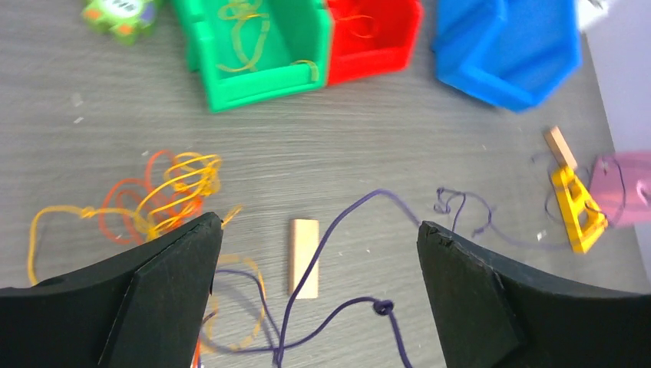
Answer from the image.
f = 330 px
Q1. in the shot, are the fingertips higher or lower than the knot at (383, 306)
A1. higher

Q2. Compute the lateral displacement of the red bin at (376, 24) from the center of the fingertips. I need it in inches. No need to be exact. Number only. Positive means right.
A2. 3

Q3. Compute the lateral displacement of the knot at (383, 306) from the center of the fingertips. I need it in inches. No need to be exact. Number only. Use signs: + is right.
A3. 3

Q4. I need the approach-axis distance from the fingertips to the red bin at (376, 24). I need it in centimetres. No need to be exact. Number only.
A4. 33

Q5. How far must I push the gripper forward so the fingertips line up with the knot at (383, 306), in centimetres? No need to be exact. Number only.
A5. 5

